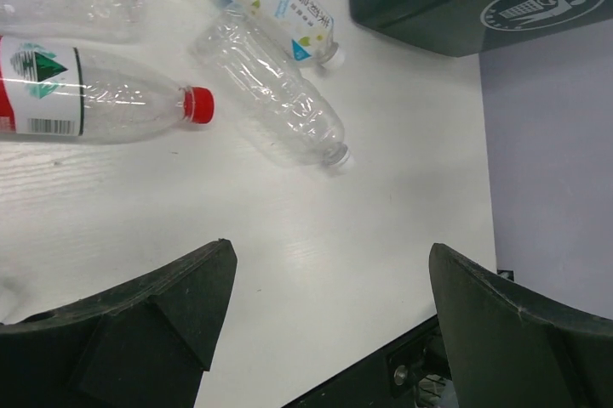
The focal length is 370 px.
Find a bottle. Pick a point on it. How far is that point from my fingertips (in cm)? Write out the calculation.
Where the fingertips would meet: pixel (330, 249), depth ~ 14.9 cm
Bottle: pixel (253, 71), depth ~ 36.1 cm
Forward = object depth - fingertip depth = 36.1 - 14.9 = 21.2 cm
Right of the fingertips ~ -8.2 cm
Down from the fingertips ~ -15.1 cm
Total distance = sqrt(forward**2 + right**2 + down**2) = sqrt(21.2**2 + (-8.2)**2 + (-15.1)**2) = 27.3 cm
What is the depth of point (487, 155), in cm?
78.3
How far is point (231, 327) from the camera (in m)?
0.39
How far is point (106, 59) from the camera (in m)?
0.27
